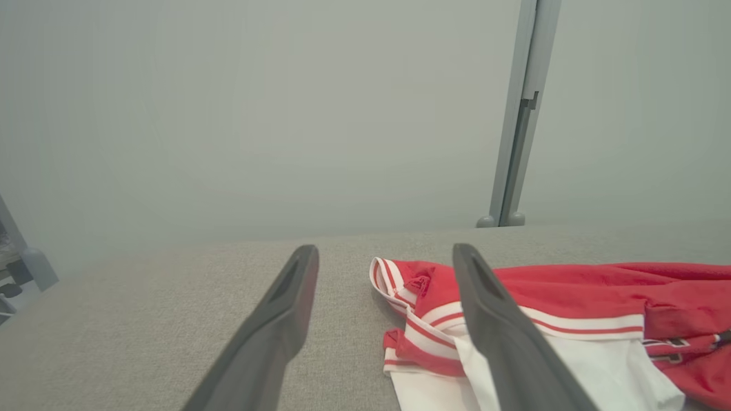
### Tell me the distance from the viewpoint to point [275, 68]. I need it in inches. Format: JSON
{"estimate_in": 24.2}

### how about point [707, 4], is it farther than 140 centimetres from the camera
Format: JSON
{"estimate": false}

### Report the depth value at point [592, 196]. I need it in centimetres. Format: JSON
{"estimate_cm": 75.3}

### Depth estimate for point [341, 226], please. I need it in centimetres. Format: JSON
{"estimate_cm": 74.3}

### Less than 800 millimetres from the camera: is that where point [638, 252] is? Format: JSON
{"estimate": true}

